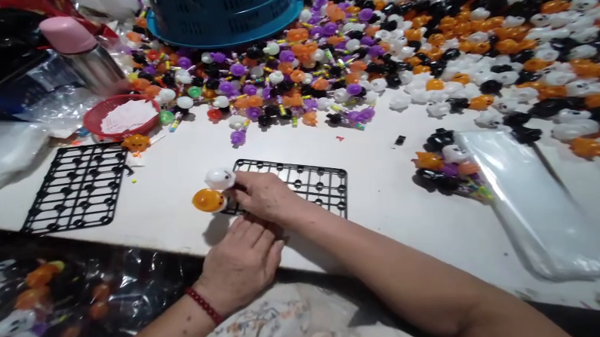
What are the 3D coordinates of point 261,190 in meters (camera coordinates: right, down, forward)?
(-0.054, 0.037, 0.331)

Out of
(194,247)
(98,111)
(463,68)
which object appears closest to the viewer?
(194,247)

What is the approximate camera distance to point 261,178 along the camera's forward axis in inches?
13.21

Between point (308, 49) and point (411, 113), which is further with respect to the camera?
point (411, 113)

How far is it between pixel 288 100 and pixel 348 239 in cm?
35.9

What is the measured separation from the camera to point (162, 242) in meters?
0.360

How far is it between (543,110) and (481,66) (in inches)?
7.60

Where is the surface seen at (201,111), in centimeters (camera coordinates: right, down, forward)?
(-22.4, -17.2, 49.4)

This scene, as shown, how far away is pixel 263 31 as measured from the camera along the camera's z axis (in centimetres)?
45.6

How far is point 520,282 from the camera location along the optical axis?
0.407 meters

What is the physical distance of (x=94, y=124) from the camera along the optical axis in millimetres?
420

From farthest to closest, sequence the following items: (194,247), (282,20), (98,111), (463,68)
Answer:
(463,68) > (282,20) > (98,111) > (194,247)

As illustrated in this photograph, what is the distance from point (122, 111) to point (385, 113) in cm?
57.2

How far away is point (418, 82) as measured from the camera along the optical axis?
57.5cm

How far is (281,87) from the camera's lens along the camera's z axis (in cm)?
47.9

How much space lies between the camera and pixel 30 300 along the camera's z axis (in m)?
0.366

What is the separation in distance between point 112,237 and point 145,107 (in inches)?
12.23

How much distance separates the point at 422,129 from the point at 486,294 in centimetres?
37.2

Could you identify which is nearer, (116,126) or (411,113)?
(116,126)

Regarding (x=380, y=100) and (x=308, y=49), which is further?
(x=380, y=100)

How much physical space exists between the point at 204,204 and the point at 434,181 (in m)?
0.374

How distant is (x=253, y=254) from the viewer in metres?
0.337

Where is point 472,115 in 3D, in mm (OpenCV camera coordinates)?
(377, -163, 569)
